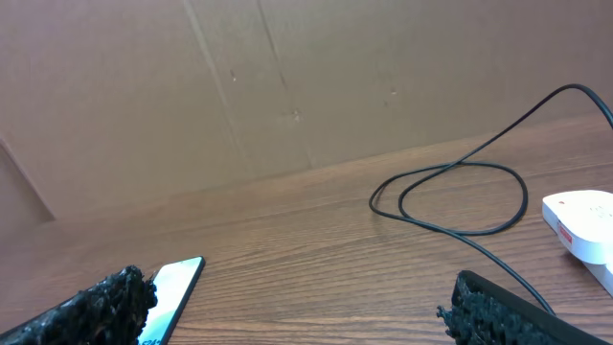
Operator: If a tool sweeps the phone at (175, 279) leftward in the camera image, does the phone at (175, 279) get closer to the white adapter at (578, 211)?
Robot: no
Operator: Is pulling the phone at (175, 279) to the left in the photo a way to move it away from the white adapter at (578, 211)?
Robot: yes
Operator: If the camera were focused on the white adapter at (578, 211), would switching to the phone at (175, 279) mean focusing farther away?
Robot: yes
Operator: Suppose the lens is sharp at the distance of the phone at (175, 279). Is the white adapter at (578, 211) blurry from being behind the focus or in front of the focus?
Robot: in front of the focus
